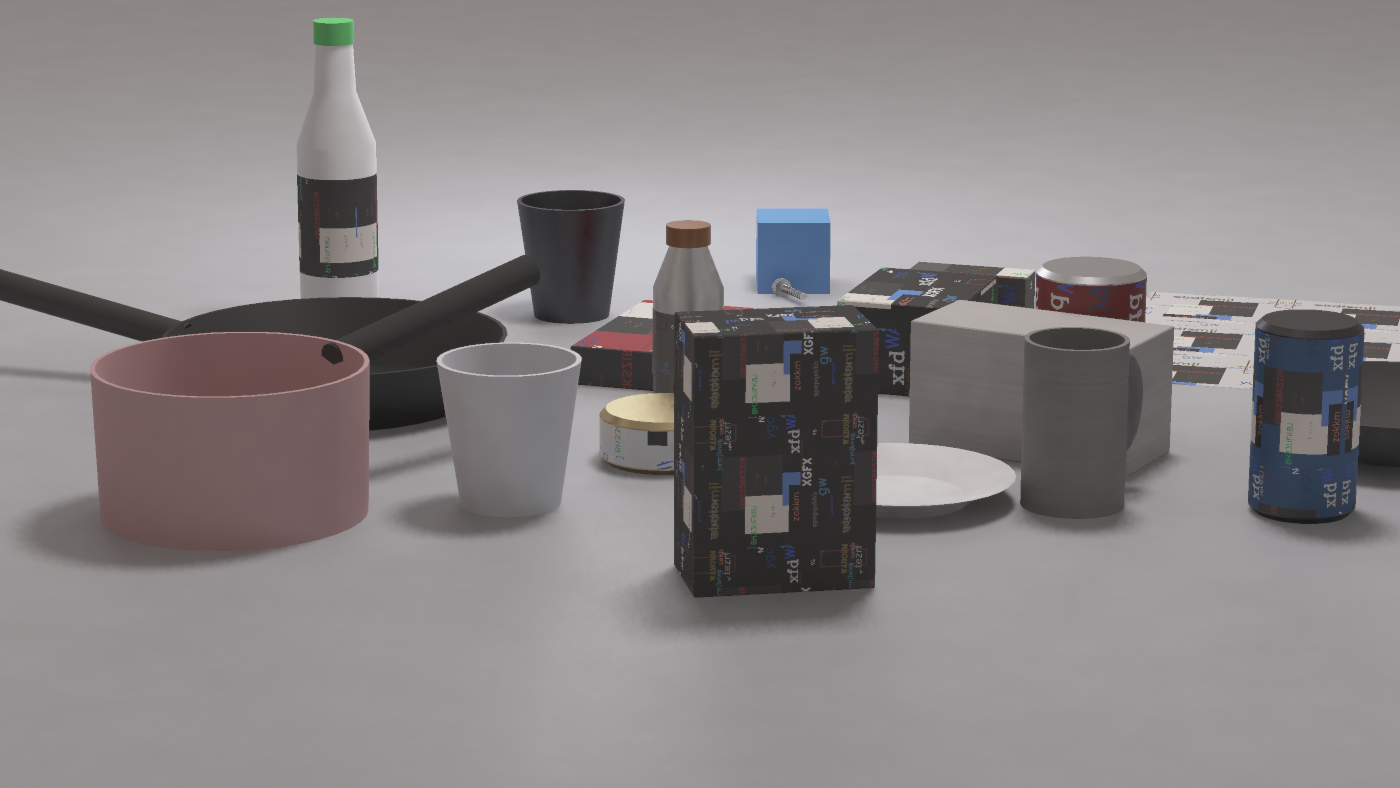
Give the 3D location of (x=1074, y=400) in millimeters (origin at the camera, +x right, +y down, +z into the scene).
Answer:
(229, 4, 2117)

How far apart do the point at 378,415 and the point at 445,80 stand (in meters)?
1.494

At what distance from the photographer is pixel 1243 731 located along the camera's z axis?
5.785ft

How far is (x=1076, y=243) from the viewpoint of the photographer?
9.653ft

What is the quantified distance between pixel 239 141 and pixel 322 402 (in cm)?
138.4

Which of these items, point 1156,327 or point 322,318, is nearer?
point 1156,327

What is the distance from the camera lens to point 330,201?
2.601 m

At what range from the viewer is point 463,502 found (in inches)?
84.68

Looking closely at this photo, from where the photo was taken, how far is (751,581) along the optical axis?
1981mm

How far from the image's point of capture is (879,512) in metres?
2.131

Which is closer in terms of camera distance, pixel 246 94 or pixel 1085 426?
pixel 1085 426

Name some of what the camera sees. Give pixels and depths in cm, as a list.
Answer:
- mug (1077,421): 212.0 cm
- pot (254,442): 205.0 cm

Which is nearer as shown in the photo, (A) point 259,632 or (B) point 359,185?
(A) point 259,632

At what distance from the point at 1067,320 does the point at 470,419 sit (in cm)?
42.0

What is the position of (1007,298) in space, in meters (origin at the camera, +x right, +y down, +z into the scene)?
(0.224, -0.069, 2.517)

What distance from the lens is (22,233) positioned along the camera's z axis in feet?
9.750

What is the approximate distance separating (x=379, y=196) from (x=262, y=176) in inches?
5.98

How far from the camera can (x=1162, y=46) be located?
403.3 cm
